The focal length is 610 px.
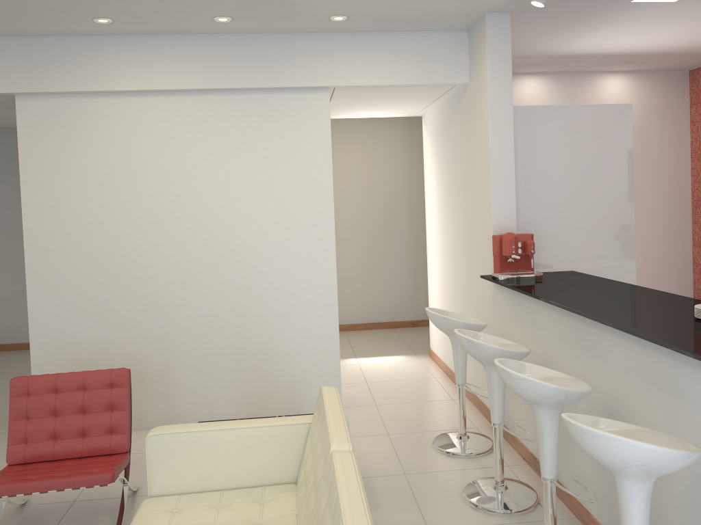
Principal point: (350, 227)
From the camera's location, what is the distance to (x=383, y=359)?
274 inches

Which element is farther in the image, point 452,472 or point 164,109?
point 164,109

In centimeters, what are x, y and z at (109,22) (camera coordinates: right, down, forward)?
(-176, -149, 442)

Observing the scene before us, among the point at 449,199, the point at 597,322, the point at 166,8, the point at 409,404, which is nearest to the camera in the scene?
the point at 597,322

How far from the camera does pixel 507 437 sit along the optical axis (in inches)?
175

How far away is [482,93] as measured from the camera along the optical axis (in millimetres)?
4727

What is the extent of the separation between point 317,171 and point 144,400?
2.36m

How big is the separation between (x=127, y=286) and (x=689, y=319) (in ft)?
13.1

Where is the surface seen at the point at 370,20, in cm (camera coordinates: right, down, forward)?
(15, -158, 463)

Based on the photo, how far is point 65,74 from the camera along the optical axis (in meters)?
4.74

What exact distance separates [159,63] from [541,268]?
11.4 ft

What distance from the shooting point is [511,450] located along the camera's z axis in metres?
4.31

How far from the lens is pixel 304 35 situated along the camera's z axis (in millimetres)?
4905

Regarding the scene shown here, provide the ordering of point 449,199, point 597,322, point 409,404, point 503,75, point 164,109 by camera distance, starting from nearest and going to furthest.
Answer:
point 597,322
point 503,75
point 164,109
point 409,404
point 449,199

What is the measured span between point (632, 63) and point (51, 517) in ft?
21.9

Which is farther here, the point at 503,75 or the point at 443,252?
the point at 443,252

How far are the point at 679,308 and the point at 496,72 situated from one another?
7.52 feet

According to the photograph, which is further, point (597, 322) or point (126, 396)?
point (126, 396)

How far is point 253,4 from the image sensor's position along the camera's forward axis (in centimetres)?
417

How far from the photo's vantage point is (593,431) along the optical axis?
6.59 feet

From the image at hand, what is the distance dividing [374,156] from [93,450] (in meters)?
5.73

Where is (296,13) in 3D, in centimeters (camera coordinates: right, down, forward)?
(-40, -155, 440)

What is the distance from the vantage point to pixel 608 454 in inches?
78.9
